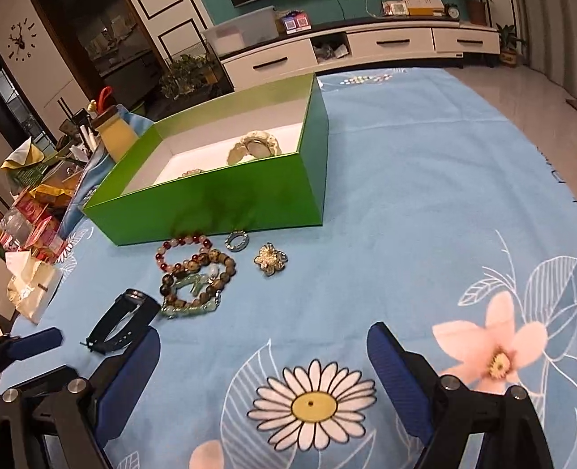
From where the picture was taken, the box near (x=215, y=201) is about 22.8 centimeters away.
From where the picture was taken, the spot at pixel (x=408, y=319) is about 15.9 centimeters away.
From where the picture was taken, the spot at pixel (x=304, y=363) is about 16.0 centimeters away.
From where the picture was taken, the spot at pixel (x=456, y=447) is about 4.3 centimeters away.
From where the picture was taken, the spot at pixel (x=170, y=359) is about 18.5 centimeters away.
